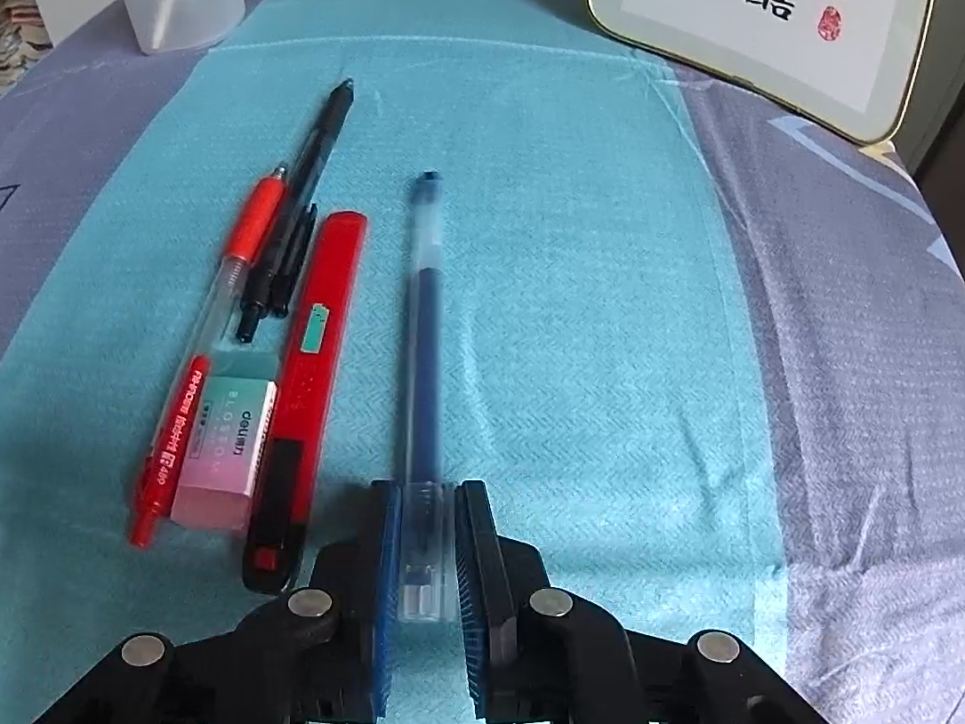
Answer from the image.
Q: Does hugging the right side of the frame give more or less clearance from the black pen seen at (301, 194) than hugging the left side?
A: more
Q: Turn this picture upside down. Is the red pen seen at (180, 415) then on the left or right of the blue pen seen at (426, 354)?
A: right
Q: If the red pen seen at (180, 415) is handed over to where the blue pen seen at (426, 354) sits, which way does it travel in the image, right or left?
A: right
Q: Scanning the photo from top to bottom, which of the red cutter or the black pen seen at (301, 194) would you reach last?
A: the red cutter
